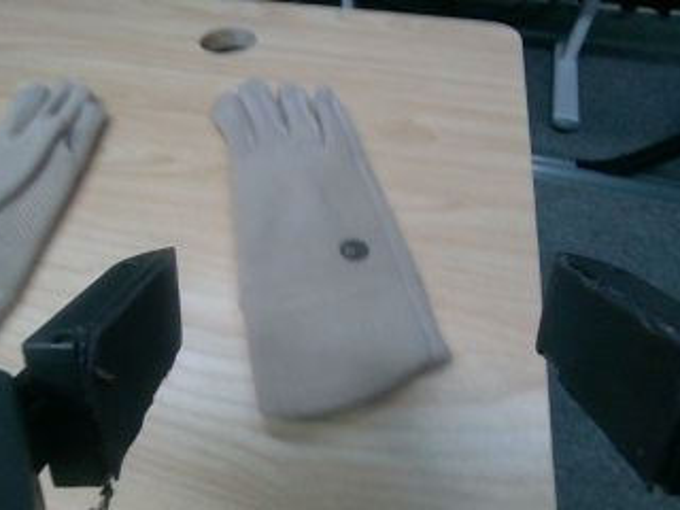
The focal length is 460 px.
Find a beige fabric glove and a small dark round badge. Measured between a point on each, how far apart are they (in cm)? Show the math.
Beige fabric glove: at (341, 324), depth ≈ 20.7 cm
Small dark round badge: at (353, 249), depth ≈ 23.3 cm
Difference across the image ≈ 3.4 cm
Depth difference = 23.3 - 20.7 = 2.6 cm
Straight-line distance = √(difference across the image² + depth difference²) = √(3.4² + 2.6²) = 4.3 cm
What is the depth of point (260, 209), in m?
0.250
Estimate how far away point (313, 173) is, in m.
0.264
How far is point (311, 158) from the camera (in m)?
0.271
